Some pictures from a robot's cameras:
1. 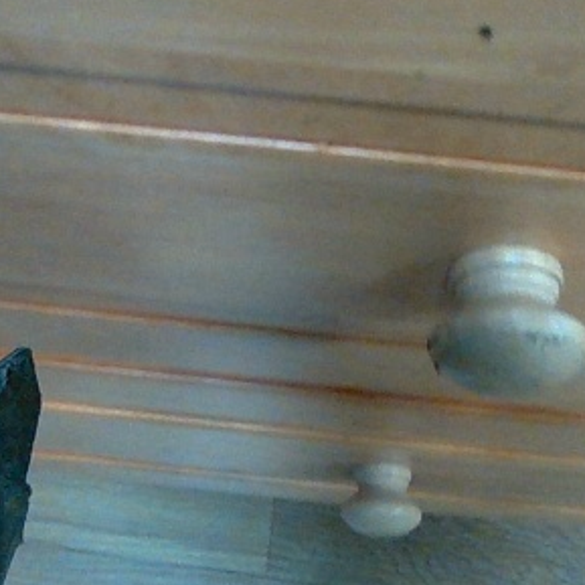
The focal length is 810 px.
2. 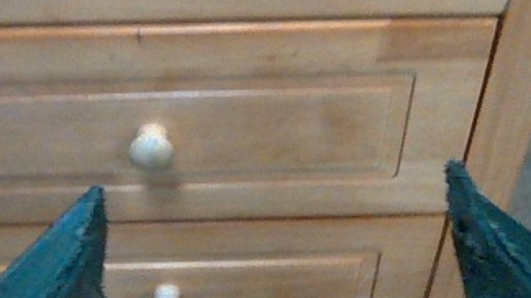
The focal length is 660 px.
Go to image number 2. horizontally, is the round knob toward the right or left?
left
